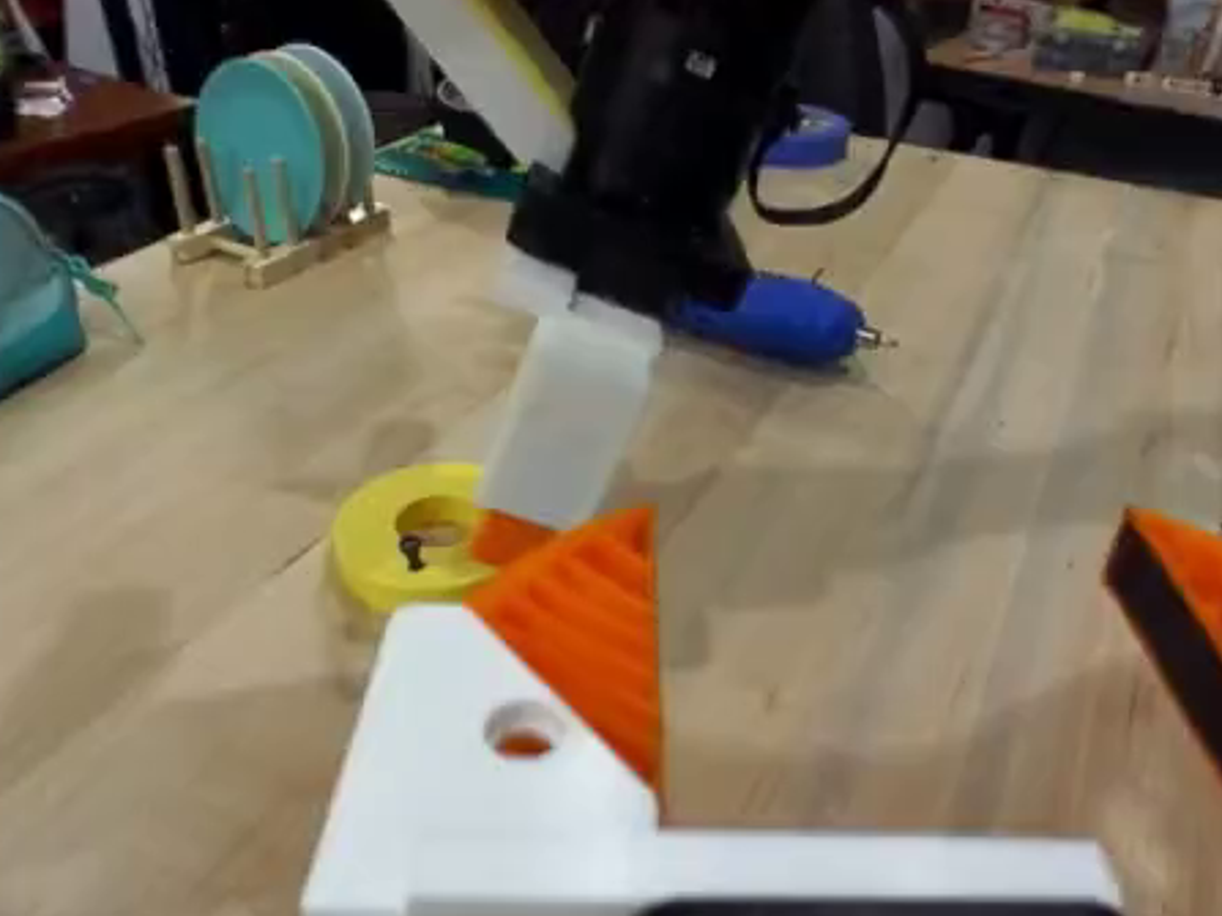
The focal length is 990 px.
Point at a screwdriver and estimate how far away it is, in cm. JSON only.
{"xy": [796, 324], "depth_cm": 56.3}
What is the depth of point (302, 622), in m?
0.399
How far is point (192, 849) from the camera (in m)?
0.316
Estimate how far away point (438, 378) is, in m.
0.559
